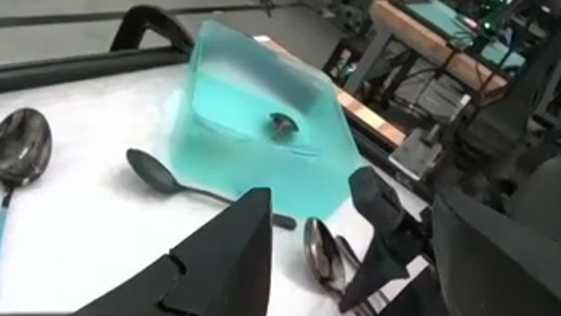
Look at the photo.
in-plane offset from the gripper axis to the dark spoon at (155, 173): Left: 0.135 m and down: 0.133 m
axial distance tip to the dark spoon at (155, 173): 0.296 m
